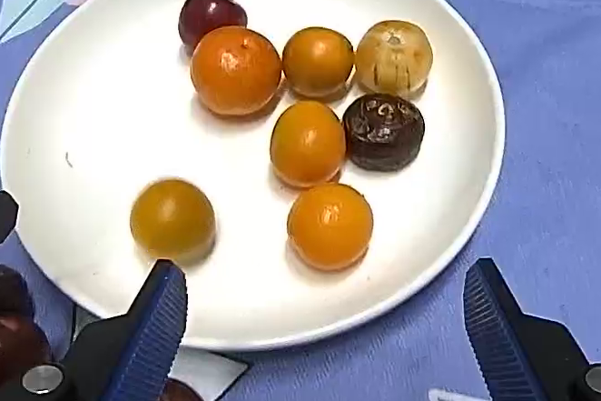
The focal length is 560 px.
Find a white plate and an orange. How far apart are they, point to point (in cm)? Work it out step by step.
White plate: at (104, 113), depth ~ 29.5 cm
Orange: at (235, 68), depth ~ 27.1 cm
Difference across the image ~ 8.2 cm
Depth difference = 29.5 - 27.1 = 2.4 cm
Straight-line distance = sqrt(difference across the image**2 + depth difference**2) = sqrt(8.2**2 + 2.4**2) = 8.5 cm
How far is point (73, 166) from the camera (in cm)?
27.2
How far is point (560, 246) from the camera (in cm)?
25.2
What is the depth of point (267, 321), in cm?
21.7
